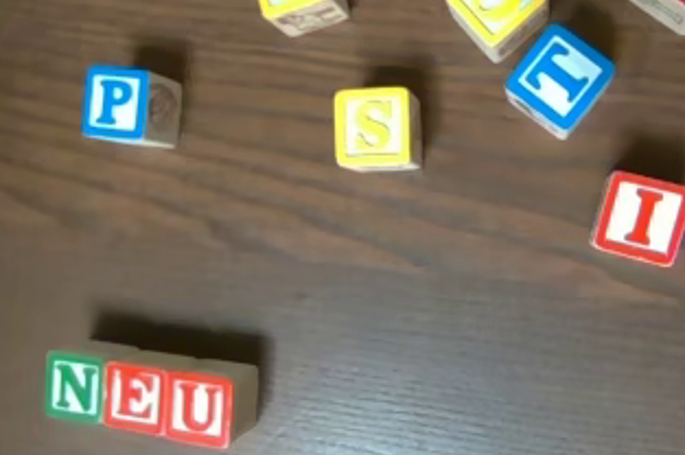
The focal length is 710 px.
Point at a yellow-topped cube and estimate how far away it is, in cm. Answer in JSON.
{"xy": [375, 110], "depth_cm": 27.9}
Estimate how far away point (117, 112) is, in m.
0.30
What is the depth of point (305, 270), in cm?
32.0
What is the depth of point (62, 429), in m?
0.35
